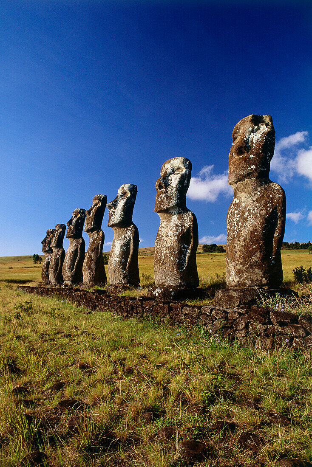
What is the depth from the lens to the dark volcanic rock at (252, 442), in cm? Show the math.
Edge pixels: (242, 433), (264, 444)
True span across the view ≈ 22.3 cm
Apparent span = √((264 - 242)² + (444 - 433)²) = 25 px
Focal length ≈ 270 px
Distance from the camera = focal length × true span / apparent span = 270 × 22.3 / 25 = 240.8 cm
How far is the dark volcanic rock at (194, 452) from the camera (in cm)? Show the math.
Edge pixels: (179, 450), (206, 450)
True span across the view ≈ 24.0 cm
Apparent span = 206 - 179 = 27 px
Distance from the camera = focal length × true span / apparent span = 270 × 24.0 / 27 = 240.0 cm
